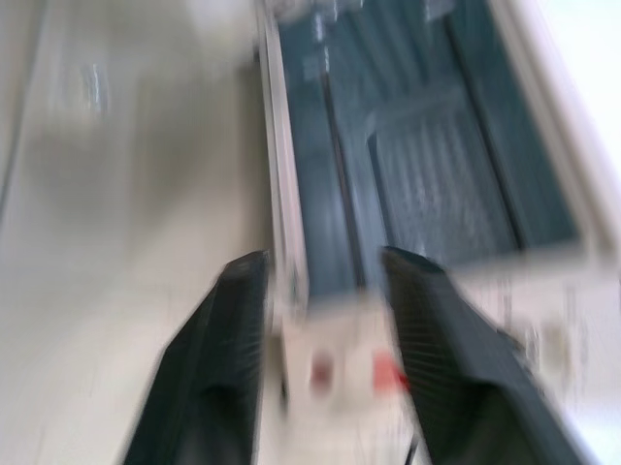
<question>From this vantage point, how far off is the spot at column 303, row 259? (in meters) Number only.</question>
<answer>0.243</answer>
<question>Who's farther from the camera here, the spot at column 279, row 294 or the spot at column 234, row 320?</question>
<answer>spot at column 279, row 294</answer>
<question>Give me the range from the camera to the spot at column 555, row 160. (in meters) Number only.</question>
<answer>0.184</answer>
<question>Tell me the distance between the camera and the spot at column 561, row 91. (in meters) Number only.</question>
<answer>0.187</answer>
